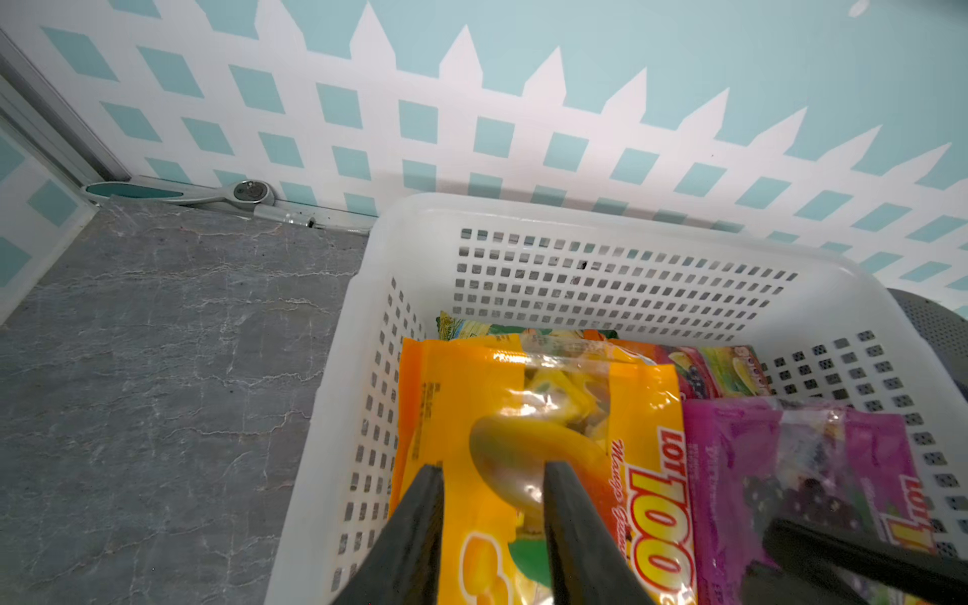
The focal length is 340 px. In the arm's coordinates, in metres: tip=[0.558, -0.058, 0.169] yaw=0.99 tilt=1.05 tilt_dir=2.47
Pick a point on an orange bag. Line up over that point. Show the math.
Orange bag: at (455, 399)
Spot straight below the gripper: (464, 500)
Gap right in the picture ≈ -0.007 m
Gap up in the picture ≈ 0.042 m
Picture right, in the arm's axes = (cos(yaw), sin(yaw)) = (cos(0.99), sin(0.99)) = (0.549, 0.836)
Picture up, in the arm's axes = (-sin(yaw), cos(yaw)) = (-0.836, 0.549)
Move = gap right * picture right + gap up * picture up = -0.007 * (0.549, 0.836) + 0.042 * (-0.836, 0.549) = (-0.039, 0.017) m
New position = tip + move = (0.558, -0.058) + (-0.039, 0.017) = (0.519, -0.041) m
Distance to move = sqrt((-0.039)^2 + 0.017^2) = 0.043 m
Lined up already (within 0.02 m)? 0.043 >= 0.02, so no
